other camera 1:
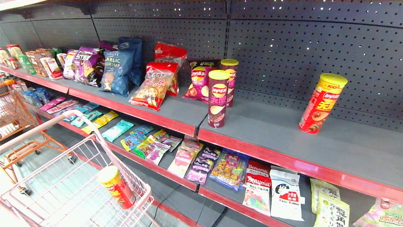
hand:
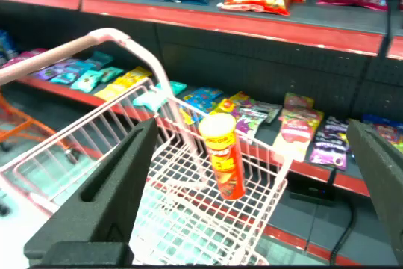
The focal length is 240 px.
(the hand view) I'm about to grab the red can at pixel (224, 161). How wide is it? Best guess: 6.2 centimetres.
